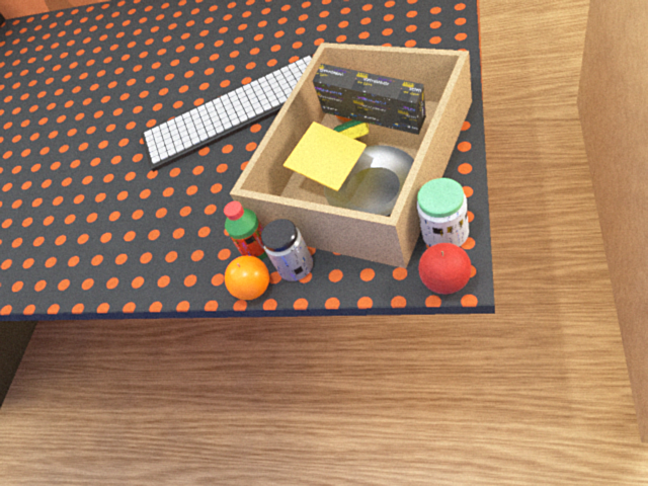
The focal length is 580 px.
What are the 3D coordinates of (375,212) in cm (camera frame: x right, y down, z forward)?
(9.0, -5.5, 102.3)

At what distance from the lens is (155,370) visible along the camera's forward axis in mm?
1714

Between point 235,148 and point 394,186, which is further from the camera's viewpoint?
point 235,148

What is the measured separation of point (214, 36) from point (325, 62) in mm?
468

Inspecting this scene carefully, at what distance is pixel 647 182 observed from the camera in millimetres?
1146

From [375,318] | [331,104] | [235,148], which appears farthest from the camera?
[375,318]

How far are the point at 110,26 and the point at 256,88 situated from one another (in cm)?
64.8

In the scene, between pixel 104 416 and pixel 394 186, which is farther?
pixel 104 416

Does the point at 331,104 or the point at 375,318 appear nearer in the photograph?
the point at 331,104

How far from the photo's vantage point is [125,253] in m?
1.14

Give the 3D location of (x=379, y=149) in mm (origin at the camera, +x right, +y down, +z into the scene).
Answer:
(104, -177, 1097)

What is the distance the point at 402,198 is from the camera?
0.89 meters

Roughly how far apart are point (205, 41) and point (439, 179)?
0.88 metres

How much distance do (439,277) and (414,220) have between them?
12.6 centimetres

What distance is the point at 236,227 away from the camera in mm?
972

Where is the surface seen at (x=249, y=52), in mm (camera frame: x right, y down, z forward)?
(-183, -469, 1424)

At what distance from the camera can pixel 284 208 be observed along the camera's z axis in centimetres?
95.3

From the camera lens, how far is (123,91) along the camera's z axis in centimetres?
146.2

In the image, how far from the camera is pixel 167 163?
124.9 cm

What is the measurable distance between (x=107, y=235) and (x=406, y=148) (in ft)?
2.04

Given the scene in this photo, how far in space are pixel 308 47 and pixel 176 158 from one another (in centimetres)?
41.8

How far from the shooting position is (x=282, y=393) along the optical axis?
1.57 metres

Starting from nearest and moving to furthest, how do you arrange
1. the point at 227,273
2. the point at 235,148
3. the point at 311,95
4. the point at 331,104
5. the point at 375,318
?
1. the point at 227,273
2. the point at 331,104
3. the point at 311,95
4. the point at 235,148
5. the point at 375,318
